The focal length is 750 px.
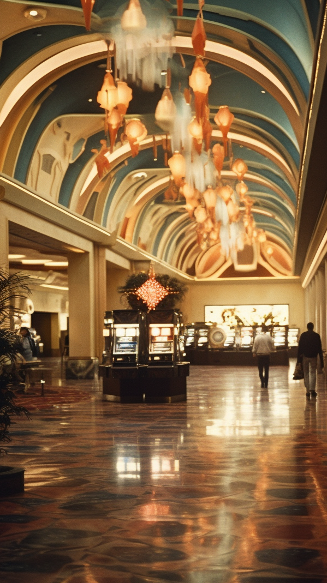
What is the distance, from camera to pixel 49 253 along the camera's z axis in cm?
2126

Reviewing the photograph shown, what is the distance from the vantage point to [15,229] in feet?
50.4

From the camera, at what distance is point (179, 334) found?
49.0 feet

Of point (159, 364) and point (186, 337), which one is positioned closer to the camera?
point (159, 364)

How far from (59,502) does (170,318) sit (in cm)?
940

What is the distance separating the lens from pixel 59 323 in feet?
121

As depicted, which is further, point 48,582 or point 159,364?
point 159,364

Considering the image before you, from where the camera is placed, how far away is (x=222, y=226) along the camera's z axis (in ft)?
74.6

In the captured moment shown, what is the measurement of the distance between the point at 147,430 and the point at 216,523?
15.5 feet

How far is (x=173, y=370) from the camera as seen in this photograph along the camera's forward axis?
1303 cm

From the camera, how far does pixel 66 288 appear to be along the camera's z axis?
118 feet

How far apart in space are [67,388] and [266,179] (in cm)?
1186

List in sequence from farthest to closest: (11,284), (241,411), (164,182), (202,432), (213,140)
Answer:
(164,182) → (213,140) → (241,411) → (202,432) → (11,284)

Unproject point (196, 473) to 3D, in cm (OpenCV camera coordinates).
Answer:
(27, 149, 607)

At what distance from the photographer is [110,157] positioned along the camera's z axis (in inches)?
774

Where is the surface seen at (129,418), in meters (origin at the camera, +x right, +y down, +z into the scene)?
(-0.48, 1.79, 10.53)

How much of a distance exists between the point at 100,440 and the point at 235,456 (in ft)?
5.93

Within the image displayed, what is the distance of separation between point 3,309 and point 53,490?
1383 millimetres

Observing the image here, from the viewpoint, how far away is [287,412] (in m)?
10.9

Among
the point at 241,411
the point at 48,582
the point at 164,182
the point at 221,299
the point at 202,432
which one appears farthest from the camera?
the point at 221,299

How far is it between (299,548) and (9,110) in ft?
37.9

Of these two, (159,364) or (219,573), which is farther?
(159,364)

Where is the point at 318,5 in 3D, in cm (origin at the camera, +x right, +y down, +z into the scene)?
(169, -313, 822)
